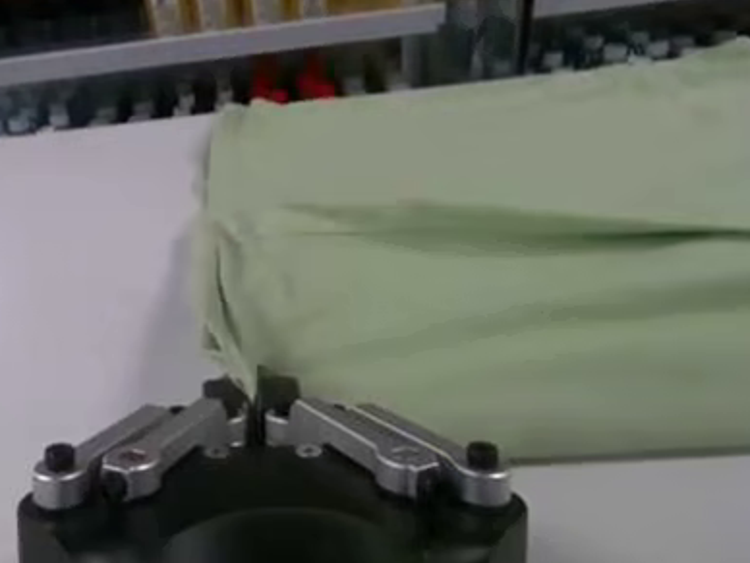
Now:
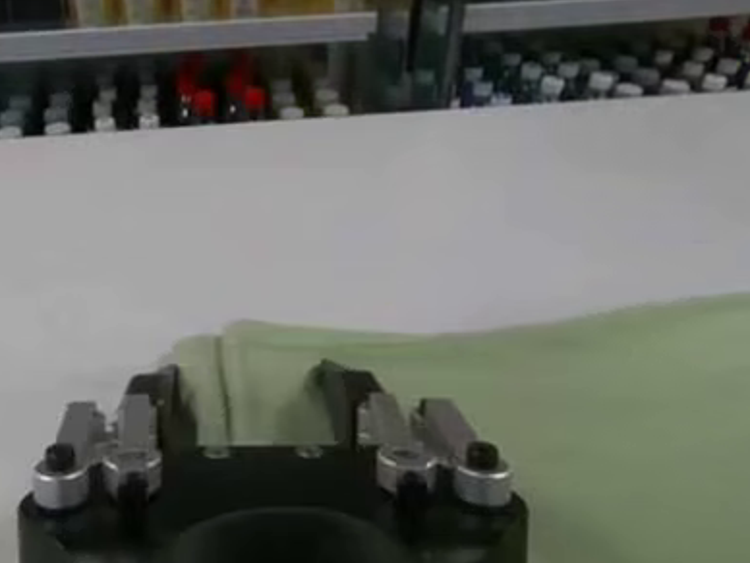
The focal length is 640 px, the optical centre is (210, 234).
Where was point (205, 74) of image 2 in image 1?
[279, 76]
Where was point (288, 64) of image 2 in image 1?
[362, 63]
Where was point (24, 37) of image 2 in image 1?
[108, 50]
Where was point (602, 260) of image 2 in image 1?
[632, 204]
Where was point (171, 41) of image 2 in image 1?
[244, 45]
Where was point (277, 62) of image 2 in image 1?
[350, 61]
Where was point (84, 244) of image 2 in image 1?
[158, 209]
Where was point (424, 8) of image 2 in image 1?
out of view
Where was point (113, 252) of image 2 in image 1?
[182, 215]
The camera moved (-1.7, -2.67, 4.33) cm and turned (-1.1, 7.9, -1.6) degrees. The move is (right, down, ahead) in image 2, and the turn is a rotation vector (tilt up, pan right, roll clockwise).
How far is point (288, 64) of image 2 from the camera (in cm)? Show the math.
Match in image 1: (362, 63)
Lens distortion: small
Corrected for the turn = (362, 63) rotated by (1.1, -7.9, 1.6) degrees = (276, 57)
Parallax in x = 276 − 288 = -12 px
Pixels from centre = 276 − 210 = 66 px
Depth = (focal length × move right − pixels from centre × move ahead) / parallax = (640 × (-1.7) − 66 × 4.33) / (-12) = (-1088 − 285.78) / (-12) = -1373.78 / (-12) = 114.5 cm
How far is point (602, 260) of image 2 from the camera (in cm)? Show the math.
Match in image 1: (632, 204)
Lens distortion: small
Corrected for the turn = (632, 204) rotated by (1.1, -7.9, 1.6) degrees = (516, 204)
Parallax in x = 516 − 602 = -86 px
Pixels from centre = 516 − 210 = 306 px
Depth = (focal length × move right − pixels from centre × move ahead) / parallax = (640 × (-1.7) − 306 × 4.33) / (-86) = (-1088 − 1324.98) / (-86) = -2412.98 / (-86) = 28.1 cm
